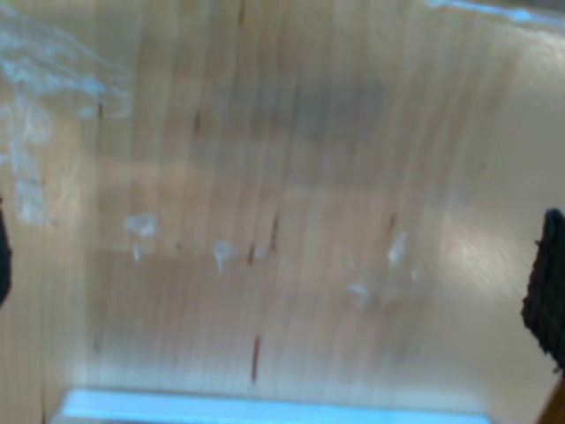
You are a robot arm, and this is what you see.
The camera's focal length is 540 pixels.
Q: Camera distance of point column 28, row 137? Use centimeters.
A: 11.6
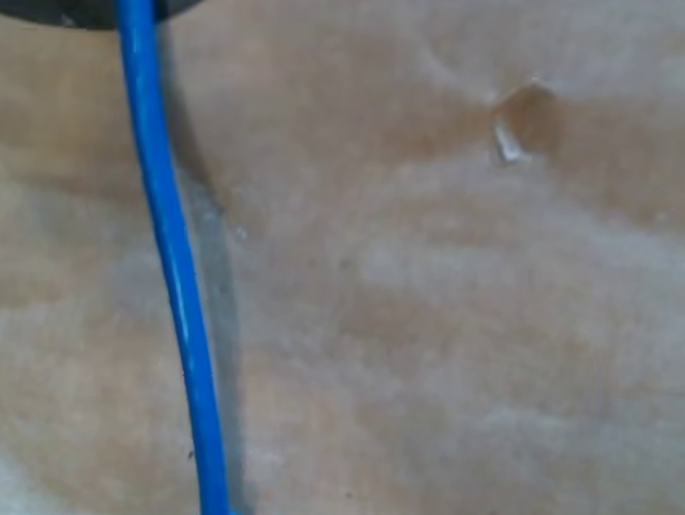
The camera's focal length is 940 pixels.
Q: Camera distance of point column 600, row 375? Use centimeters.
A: 21.3
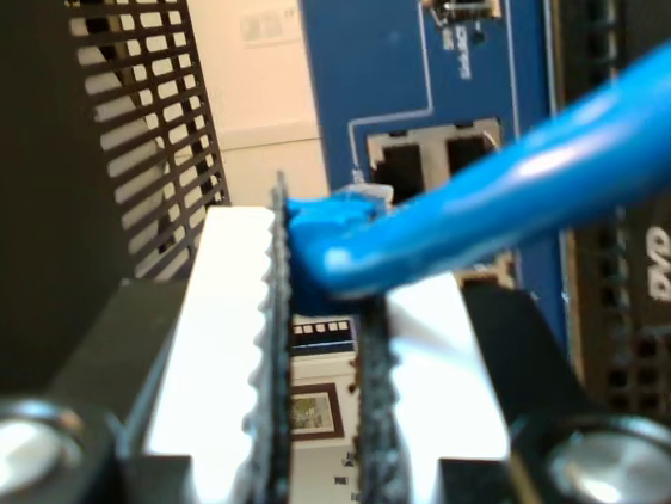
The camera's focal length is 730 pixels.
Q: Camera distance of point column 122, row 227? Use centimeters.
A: 41.3
